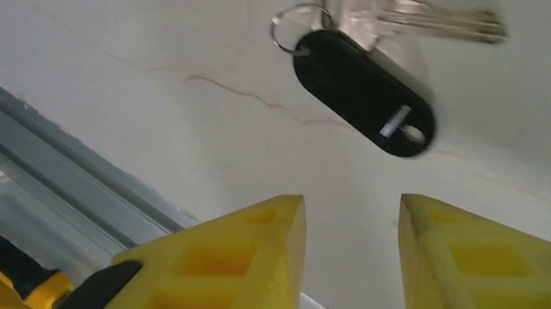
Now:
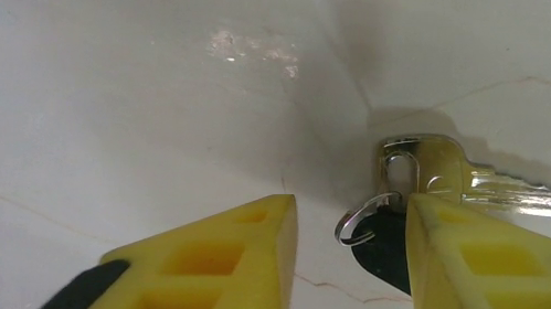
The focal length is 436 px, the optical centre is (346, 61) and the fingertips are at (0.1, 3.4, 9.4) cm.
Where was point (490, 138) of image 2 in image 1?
out of view
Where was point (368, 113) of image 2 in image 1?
out of view
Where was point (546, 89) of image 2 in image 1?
out of view
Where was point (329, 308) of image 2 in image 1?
[279, 129]
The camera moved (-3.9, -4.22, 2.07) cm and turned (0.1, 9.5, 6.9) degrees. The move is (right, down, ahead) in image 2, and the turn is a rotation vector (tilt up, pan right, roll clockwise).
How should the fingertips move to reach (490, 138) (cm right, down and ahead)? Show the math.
Match in image 1: out of view, so can't triangulate
Depth by eye ≈ 9.4 cm
Right of the camera = (x - centre x) * depth / focal length = (490 - 346) * 9.4 / 436 = 3.1 cm
Down from the camera = (y - centre y) * depth / focal length = (138 - 61) * 9.4 / 436 = 1.7 cm
From the fingertips = (right, down, depth) - fingertips = (3.1, 1.7, 9.4) - (0.1, 3.4, 9.4) = (3.0, -1.7, 0.0) cm
Between the fingers? maybe
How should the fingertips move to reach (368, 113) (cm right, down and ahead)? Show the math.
Match in image 1: out of view, so can't triangulate
Depth by eye ≈ 9.8 cm
Right of the camera = (x - centre x) * depth / focal length = (368 - 346) * 9.8 / 436 = 0.5 cm
Down from the camera = (y - centre y) * depth / focal length = (113 - 61) * 9.8 / 436 = 1.2 cm
From the fingertips = (right, down, depth) - fingertips = (0.5, 1.2, 9.8) - (0.1, 3.4, 9.4) = (0.4, -2.2, 0.4) cm
Between the fingers? maybe
